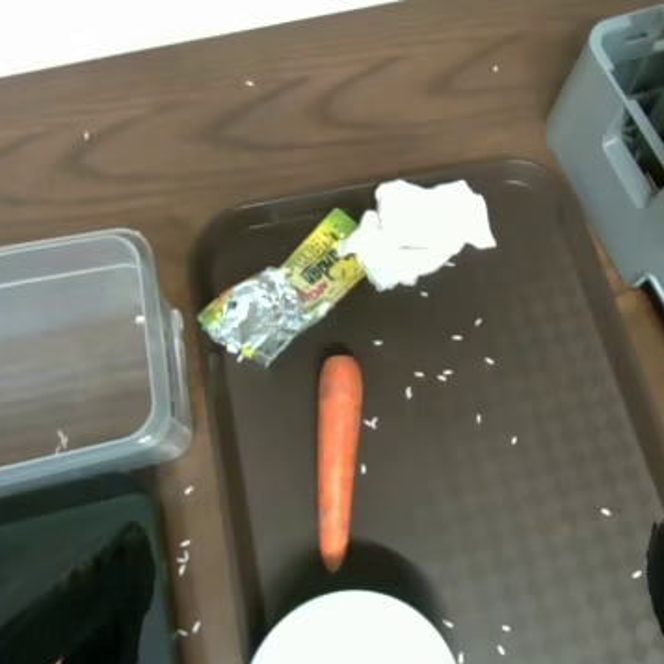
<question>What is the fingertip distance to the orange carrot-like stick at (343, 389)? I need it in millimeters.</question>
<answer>304</answer>
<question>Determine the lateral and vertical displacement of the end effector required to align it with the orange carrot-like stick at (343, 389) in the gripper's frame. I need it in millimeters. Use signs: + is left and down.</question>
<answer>39, 134</answer>
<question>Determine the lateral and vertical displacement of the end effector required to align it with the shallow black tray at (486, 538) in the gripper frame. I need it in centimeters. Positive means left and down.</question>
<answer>-5.5, 22.2</answer>
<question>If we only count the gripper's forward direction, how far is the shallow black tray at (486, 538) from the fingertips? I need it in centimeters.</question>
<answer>22.7</answer>
